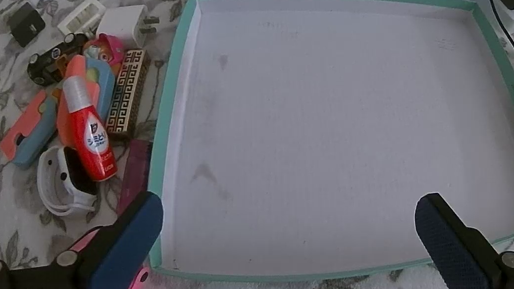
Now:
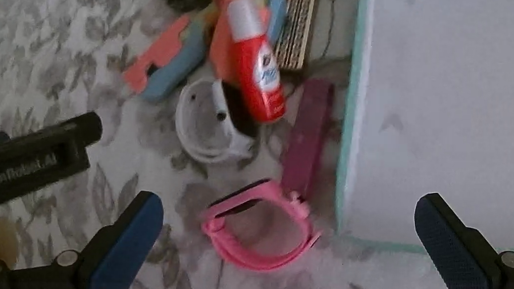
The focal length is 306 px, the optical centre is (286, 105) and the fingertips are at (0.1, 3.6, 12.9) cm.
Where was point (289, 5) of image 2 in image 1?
[120, 75]
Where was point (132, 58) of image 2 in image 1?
[8, 129]
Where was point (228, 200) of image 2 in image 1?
[73, 246]
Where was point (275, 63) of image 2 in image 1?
[104, 128]
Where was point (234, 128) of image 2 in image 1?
[74, 187]
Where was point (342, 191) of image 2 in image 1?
[160, 234]
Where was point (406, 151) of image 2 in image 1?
[216, 196]
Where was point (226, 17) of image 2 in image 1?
[63, 92]
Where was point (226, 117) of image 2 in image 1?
[66, 177]
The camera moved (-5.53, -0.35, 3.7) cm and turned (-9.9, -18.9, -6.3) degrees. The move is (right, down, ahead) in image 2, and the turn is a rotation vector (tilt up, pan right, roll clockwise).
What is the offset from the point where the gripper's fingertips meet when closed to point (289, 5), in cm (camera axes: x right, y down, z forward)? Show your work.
Match in image 1: (120, 75)
Lens distortion: too large to triangulate
Estimated depth: about 21.0 cm
Right of the camera: about 0.2 cm
Down from the camera: about -7.1 cm
From the fingertips = (right, down, depth) - fingertips = (0.2, -7.1, 21.0) - (0.1, 3.6, 12.9) = (0.1, -10.7, 8.1) cm
Between the fingers? no
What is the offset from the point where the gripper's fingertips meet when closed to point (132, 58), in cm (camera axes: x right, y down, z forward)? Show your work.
Match in image 1: (8, 129)
Lens distortion: too large to triangulate
Estimated depth: about 24.7 cm
Right of the camera: about -13.7 cm
Down from the camera: about -4.2 cm
From the fingertips = (right, down, depth) - fingertips = (-13.7, -4.2, 24.7) - (0.1, 3.6, 12.9) = (-13.8, -7.8, 11.8) cm
Between the fingers? no
